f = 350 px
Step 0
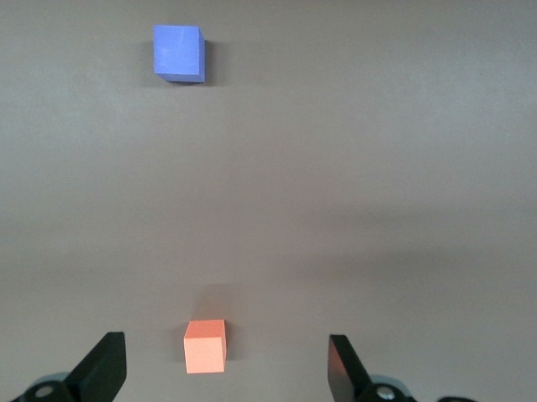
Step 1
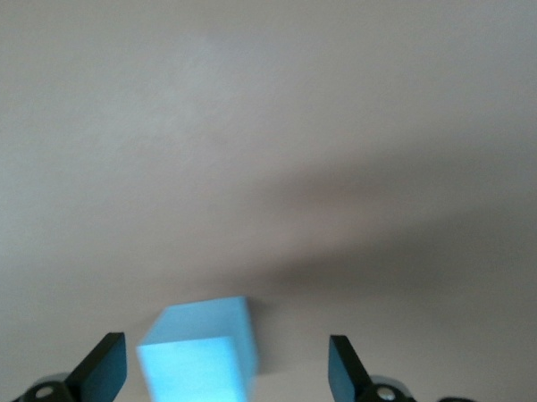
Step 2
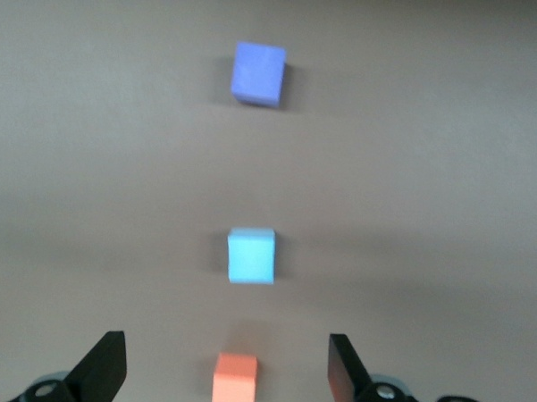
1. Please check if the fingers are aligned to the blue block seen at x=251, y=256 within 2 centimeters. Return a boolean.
false
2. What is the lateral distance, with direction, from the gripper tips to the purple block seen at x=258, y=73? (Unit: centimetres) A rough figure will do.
2 right
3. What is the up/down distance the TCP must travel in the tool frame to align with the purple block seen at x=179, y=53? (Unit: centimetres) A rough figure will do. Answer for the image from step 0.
24 up
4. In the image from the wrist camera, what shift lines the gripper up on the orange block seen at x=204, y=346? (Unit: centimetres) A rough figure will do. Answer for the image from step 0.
6 left, 19 down
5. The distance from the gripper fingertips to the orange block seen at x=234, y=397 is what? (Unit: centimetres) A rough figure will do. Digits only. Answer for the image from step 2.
39
